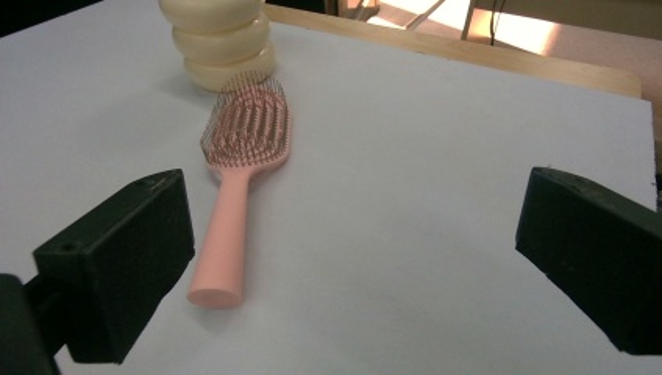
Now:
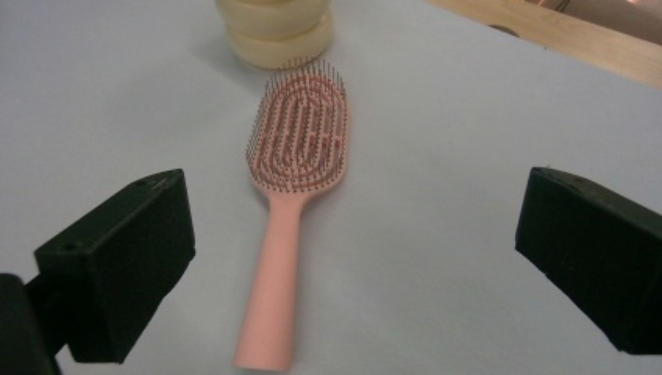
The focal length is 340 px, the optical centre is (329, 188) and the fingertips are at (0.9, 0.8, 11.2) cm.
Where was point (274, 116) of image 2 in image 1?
[225, 120]
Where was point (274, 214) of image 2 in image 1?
[224, 184]
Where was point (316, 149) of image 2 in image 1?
[261, 138]
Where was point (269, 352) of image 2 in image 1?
[221, 278]
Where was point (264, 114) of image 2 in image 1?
[216, 119]
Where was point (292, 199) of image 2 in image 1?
[241, 170]
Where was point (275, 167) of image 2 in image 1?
[226, 153]
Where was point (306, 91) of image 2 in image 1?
[253, 99]
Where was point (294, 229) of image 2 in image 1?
[242, 193]
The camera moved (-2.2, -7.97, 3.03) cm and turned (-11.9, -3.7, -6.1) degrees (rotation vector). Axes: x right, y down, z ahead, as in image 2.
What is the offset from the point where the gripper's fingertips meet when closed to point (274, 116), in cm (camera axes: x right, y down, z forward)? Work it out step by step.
In image 1: (225, 120)
Lens distortion: small
Corrected for the turn = (225, 120) rotated by (11.9, 3.7, 6.1) degrees = (254, 34)
Parallax in y = 34 - 116 = -82 px
Pixels from centre = 34 - 188 = -154 px
Depth = (focal length * move down - pixels from centre * move ahead) / parallax = (340 * (-7.97) - (-154) * 3.03) / (-82) = (-2709.8 - (-466.62)) / (-82) = -2243.18 / (-82) = 27.4 cm
Right of the camera = (x - centre x) * depth / focal length = (274 - 329) * 27.4 / 340 = -4.4 cm
Down from the camera = (y - centre y) * depth / focal length = (116 - 188) * 27.4 / 340 = -5.8 cm
From the fingertips = (right, down, depth) - fingertips = (-4.4, -5.8, 27.4) - (0.9, 0.8, 11.2) = (-5.3, -6.6, 16.2) cm
If I closed now, would that point be between the fingertips? no
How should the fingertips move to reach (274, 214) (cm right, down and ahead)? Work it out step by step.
In image 1: (224, 184)
Lens distortion: small
Corrected for the turn = (224, 184) rotated by (11.9, 3.7, 6.1) degrees = (250, 103)
Parallax in y = 103 - 214 = -111 px
Pixels from centre = 103 - 188 = -85 px
Depth = (focal length * move down - pixels from centre * move ahead) / parallax = (340 * (-7.97) - (-85) * 3.03) / (-111) = (-2709.8 - (-257.55)) / (-111) = -2452.25 / (-111) = 22.1 cm
Right of the camera = (x - centre x) * depth / focal length = (274 - 329) * 22.1 / 340 = -3.6 cm
Down from the camera = (y - centre y) * depth / focal length = (214 - 188) * 22.1 / 340 = 1.7 cm
From the fingertips = (right, down, depth) - fingertips = (-3.6, 1.7, 22.1) - (0.9, 0.8, 11.2) = (-4.5, 0.9, 10.9) cm
If I closed now, would that point be between the fingertips? no
